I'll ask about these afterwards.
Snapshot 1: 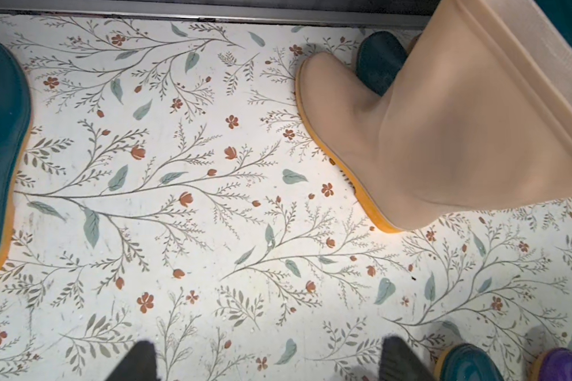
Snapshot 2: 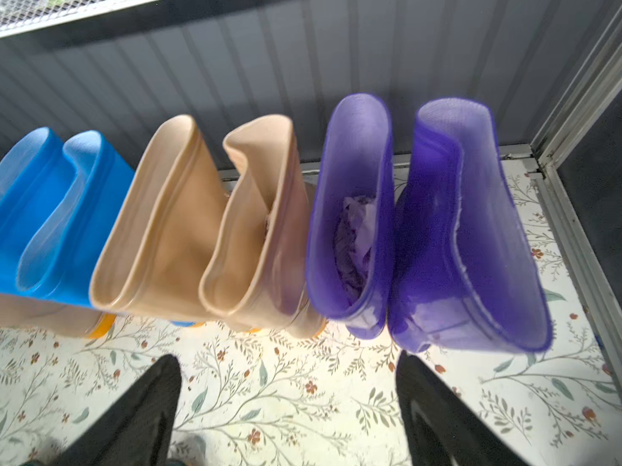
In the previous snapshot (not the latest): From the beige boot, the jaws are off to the left as seen in the photo.
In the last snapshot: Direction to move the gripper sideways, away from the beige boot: right.
